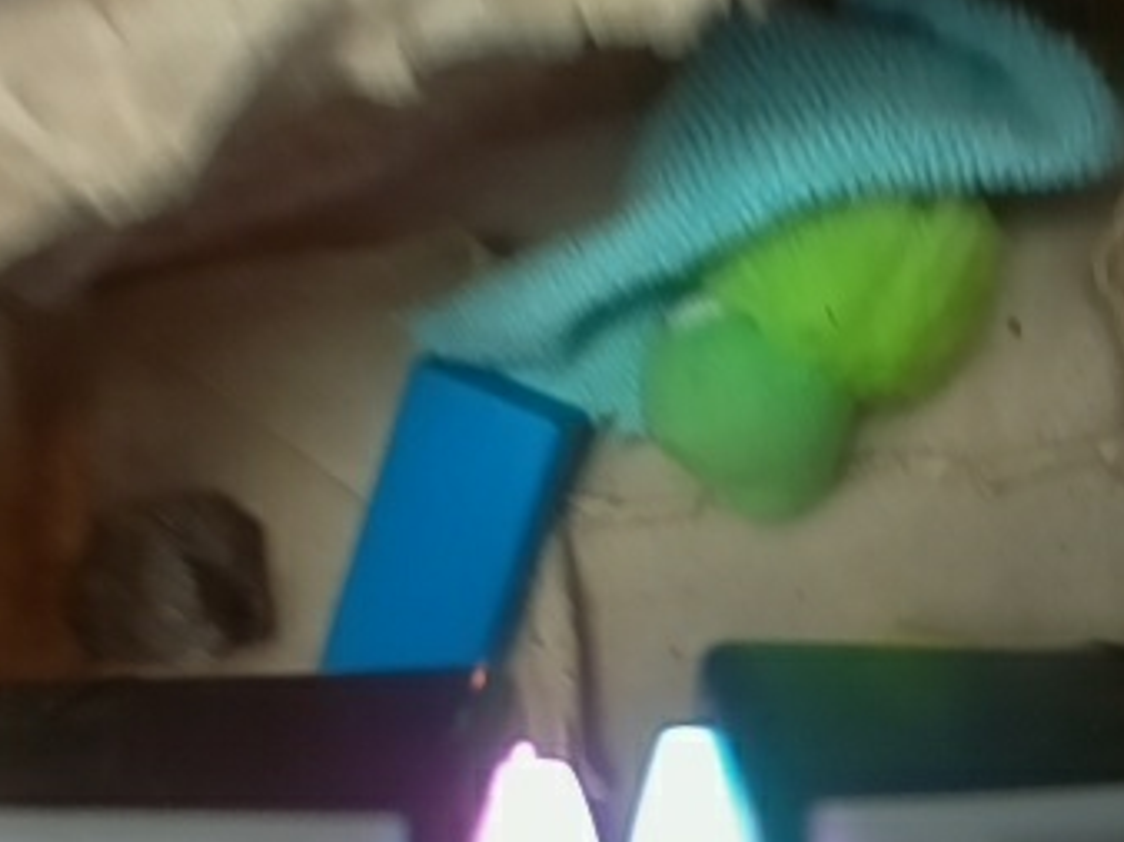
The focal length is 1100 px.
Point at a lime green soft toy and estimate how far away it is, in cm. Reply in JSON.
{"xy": [849, 307], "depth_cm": 18.4}
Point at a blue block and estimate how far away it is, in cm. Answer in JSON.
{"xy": [480, 467], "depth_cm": 23.1}
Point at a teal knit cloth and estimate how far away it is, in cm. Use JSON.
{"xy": [922, 91], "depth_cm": 16.4}
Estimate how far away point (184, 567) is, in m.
0.251
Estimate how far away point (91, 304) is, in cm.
26.5
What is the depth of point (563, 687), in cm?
23.2
